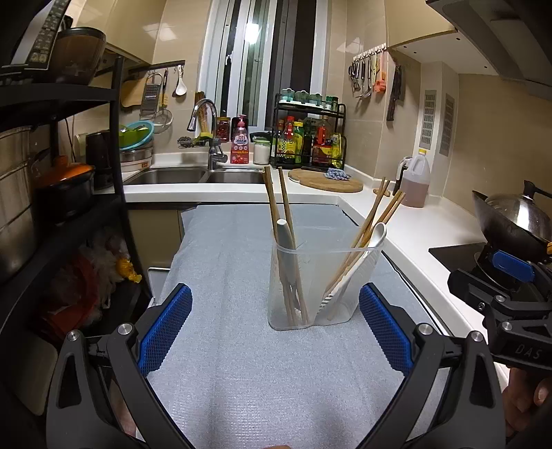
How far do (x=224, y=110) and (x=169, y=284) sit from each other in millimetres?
1172

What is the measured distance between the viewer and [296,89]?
1.154m

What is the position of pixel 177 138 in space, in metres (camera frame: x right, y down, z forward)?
(-0.590, -0.513, 1.092)

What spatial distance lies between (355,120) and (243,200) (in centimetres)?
76.8

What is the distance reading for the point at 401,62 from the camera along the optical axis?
63.0 centimetres

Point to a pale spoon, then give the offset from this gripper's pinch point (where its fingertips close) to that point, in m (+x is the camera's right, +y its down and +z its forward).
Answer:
(286,249), offset (0.011, -0.008, 0.101)

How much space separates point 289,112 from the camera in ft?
3.528

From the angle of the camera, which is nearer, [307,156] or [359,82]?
[359,82]

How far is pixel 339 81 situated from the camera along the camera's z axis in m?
1.069

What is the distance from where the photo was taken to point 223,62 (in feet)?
3.390

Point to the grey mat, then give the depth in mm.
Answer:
[241,362], 240 mm

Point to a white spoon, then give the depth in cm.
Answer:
(377, 235), 26.1 cm

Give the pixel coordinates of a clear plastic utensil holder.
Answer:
(312, 286)

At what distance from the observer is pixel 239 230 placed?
0.569m

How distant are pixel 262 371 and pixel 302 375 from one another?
5.4cm

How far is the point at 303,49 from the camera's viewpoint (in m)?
1.021

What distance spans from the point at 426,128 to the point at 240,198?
897 millimetres

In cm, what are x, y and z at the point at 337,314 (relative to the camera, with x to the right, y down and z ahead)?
(9.8, 14.4, 31.0)

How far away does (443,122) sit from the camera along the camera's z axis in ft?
2.125

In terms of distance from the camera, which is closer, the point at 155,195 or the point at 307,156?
the point at 155,195

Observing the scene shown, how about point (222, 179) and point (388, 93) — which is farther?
point (222, 179)

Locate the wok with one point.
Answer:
[508, 224]
